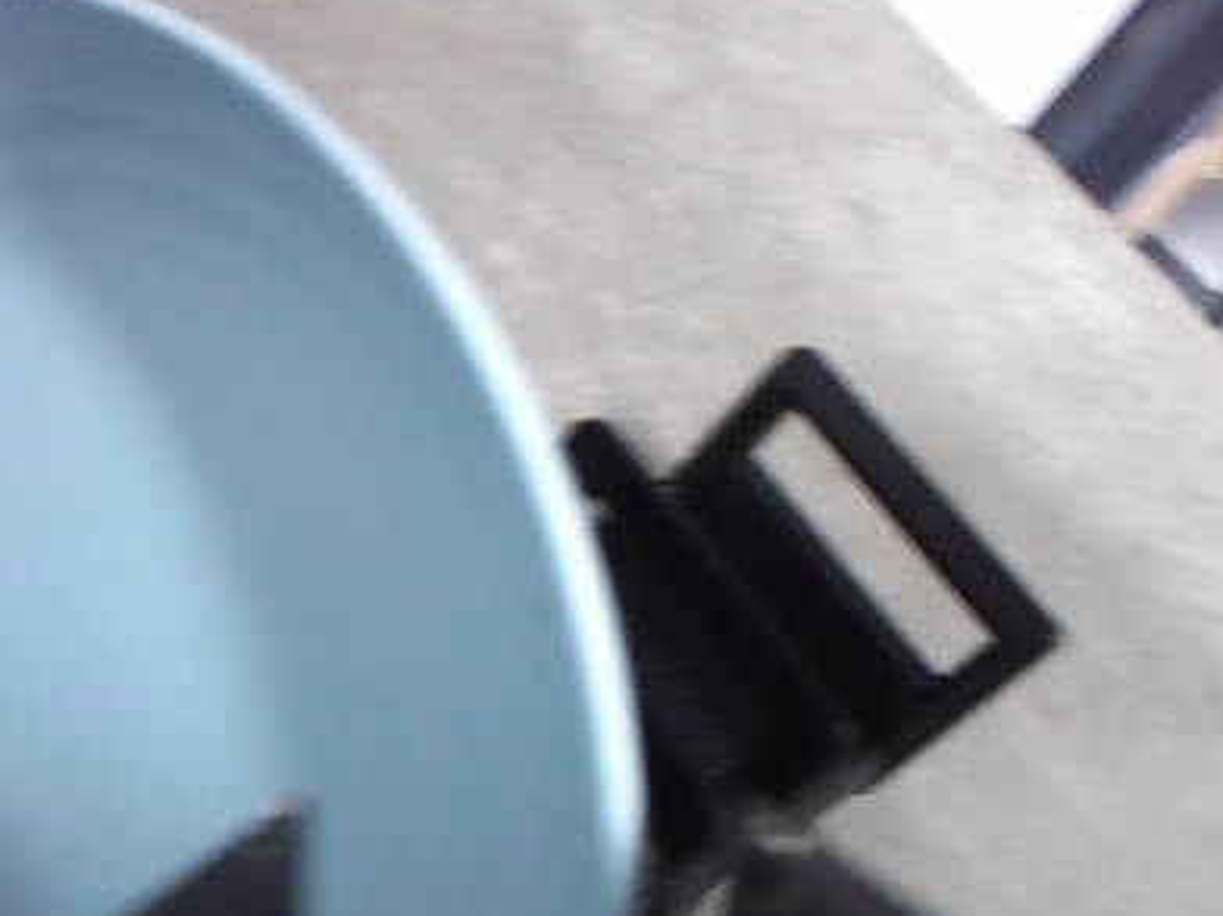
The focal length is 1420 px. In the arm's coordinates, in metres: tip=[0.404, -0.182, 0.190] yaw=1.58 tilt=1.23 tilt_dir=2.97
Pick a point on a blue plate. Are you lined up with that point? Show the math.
Blue plate: at (32, 479)
Going straight down, the gripper lands at: (523, 849)
Gap right in the image ≈ -0.054 m
Gap up in the image ≈ 0.072 m
Image right, in the arm's axes = (cos(yaw), sin(yaw)) = (cos(1.58), sin(1.58)) = (-0.009, 1.000)
Image up, in the arm's axes = (-sin(yaw), cos(yaw)) = (-1.000, -0.009)
Move = gap right × image right + gap up × image up = -0.054 × (-0.009, 1.000) + 0.072 × (-1.000, -0.009) = (-0.072, -0.055) m
New position = tip + move = (0.404, -0.182) + (-0.072, -0.055) = (0.332, -0.237) m
Length of the move = √((-0.072)² + (-0.055)²) = 0.091 m
Lined up (within 0.02 m)? 0.091 ≥ 0.02, so no
